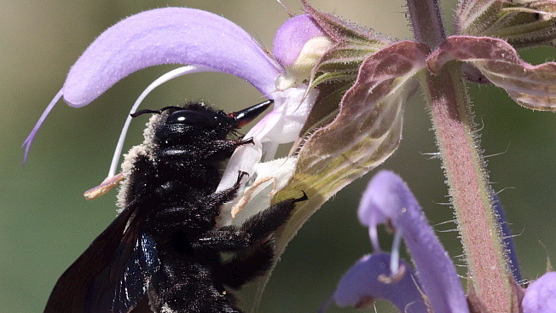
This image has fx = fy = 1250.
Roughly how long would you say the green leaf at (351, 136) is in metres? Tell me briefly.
That's around 0.027 meters.
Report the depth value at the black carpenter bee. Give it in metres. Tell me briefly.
It's 0.118 meters away.
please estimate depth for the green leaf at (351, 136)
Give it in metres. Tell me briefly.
0.108 meters or so.
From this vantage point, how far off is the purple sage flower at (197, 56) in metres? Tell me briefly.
Somewhere near 0.112 meters.
